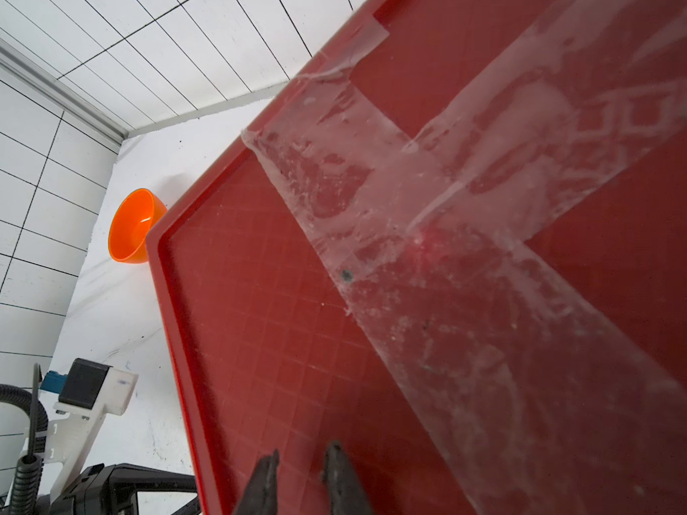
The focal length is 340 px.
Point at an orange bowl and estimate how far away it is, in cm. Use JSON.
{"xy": [141, 208], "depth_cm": 54.1}
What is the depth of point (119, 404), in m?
0.25
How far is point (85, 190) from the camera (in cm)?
71.3
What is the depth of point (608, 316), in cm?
7.7
